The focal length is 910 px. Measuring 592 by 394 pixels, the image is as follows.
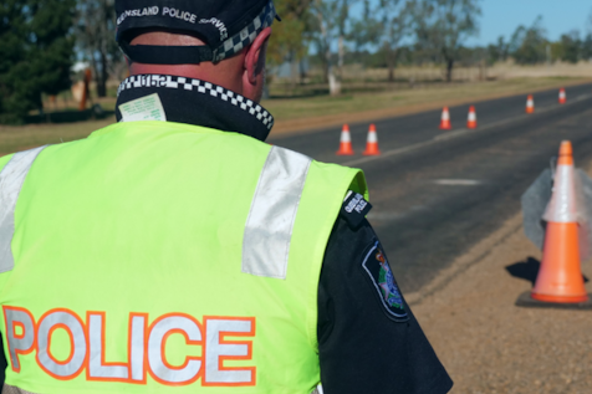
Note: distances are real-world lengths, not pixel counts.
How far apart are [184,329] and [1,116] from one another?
1128 inches

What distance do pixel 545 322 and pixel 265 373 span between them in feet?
17.7

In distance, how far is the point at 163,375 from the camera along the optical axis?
4.91 feet

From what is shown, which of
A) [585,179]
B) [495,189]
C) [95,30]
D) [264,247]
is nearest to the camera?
[264,247]

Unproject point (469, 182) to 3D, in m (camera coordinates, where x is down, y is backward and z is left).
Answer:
(-0.24, -14.66, -2.83)

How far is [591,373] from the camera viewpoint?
534cm

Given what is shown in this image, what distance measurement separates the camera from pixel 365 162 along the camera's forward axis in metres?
17.0

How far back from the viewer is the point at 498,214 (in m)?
11.6

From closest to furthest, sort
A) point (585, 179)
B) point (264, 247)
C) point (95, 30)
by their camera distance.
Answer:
point (264, 247), point (585, 179), point (95, 30)

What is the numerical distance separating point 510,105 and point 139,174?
37.4 metres

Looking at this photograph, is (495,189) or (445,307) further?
(495,189)

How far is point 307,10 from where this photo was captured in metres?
53.7

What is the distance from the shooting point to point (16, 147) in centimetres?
2095

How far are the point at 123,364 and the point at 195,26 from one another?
22.9 inches

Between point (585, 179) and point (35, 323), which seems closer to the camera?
point (35, 323)

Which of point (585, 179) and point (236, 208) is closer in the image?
point (236, 208)

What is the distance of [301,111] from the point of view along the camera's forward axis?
34754mm

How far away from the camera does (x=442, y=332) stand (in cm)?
642

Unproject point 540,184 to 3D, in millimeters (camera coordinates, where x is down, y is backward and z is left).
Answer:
(-98, -7175, -1962)

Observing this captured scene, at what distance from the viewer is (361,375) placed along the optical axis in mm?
1496

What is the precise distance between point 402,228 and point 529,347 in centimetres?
472

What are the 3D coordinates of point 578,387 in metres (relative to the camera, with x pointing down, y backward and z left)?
(1.10, -5.12, -1.62)

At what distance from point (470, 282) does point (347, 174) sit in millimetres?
6623
